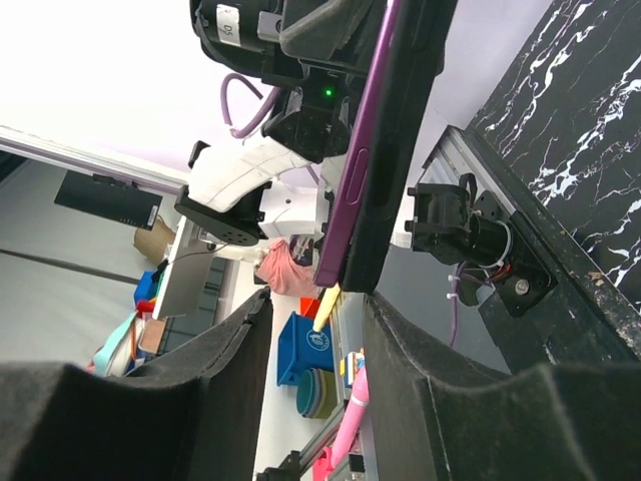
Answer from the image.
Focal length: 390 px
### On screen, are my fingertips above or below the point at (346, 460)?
The fingertips appear above the point at (346, 460) in the camera image.

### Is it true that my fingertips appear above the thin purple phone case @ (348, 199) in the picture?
No.

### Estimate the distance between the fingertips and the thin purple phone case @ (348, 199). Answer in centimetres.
Distance is 5 centimetres.

